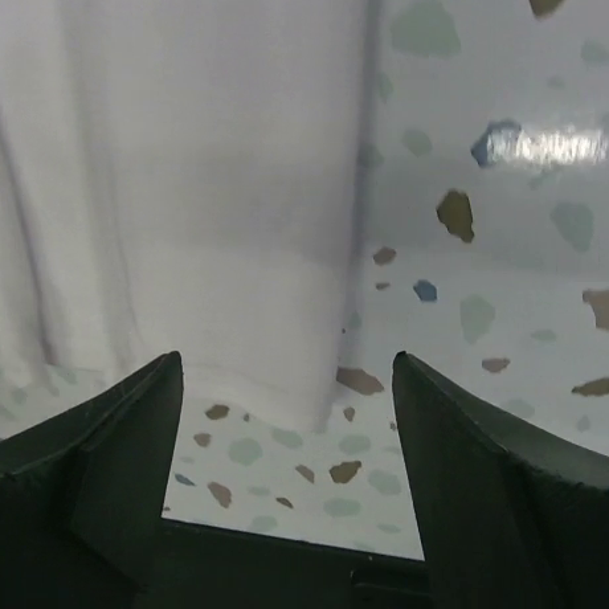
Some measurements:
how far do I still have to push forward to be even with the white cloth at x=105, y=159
For the fingertips to be even with the white cloth, the arm must advance 0.078m.
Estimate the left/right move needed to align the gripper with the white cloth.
Centering the tool tip on the white cloth calls for a sideways translation of 0.067m left.
